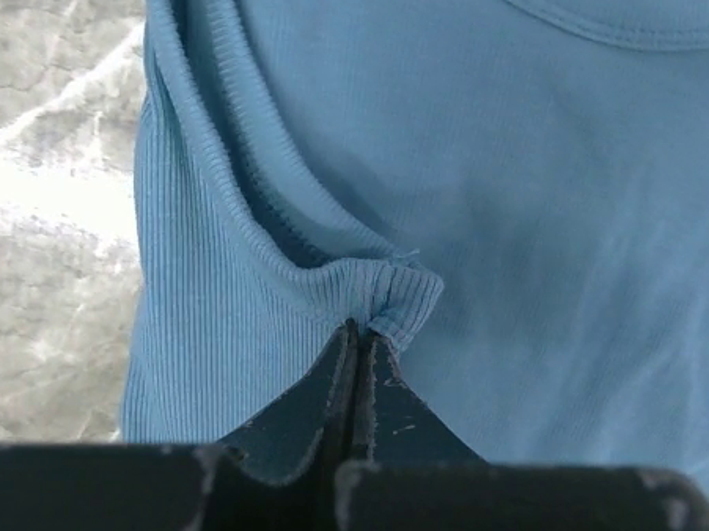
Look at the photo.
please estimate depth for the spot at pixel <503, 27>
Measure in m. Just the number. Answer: 0.165
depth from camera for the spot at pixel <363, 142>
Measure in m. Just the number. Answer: 0.176
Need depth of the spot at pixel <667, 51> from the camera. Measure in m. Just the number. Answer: 0.168
